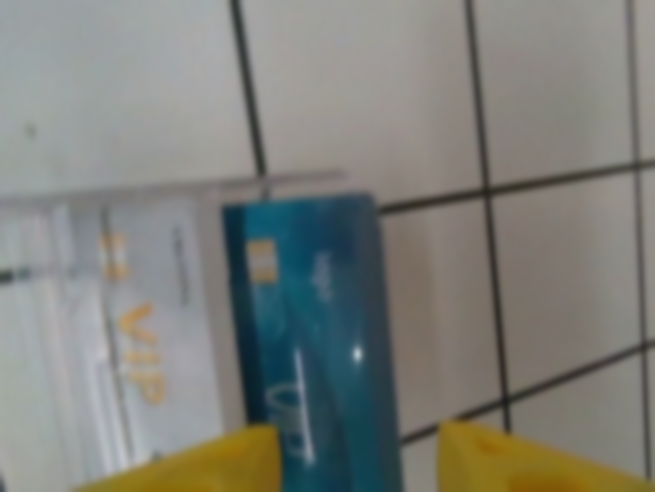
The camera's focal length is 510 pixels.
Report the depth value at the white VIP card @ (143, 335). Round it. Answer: 5 inches
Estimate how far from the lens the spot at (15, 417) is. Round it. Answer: 6 inches
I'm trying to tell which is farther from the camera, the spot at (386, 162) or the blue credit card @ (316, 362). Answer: the spot at (386, 162)
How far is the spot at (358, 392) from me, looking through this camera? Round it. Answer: 5 inches
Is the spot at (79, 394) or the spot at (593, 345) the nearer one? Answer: the spot at (79, 394)
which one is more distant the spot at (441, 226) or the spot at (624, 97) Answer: the spot at (624, 97)
